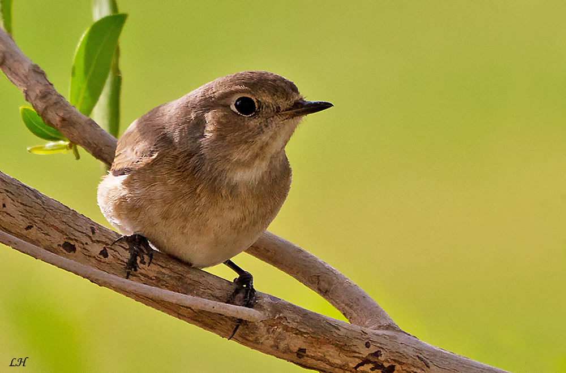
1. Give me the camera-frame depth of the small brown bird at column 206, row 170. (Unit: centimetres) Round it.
25cm
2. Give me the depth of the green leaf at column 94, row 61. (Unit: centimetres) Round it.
28cm
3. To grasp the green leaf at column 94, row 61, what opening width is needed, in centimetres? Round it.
1cm
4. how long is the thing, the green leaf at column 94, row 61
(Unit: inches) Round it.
1in
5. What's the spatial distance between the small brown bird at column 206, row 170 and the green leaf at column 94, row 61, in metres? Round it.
0.06m
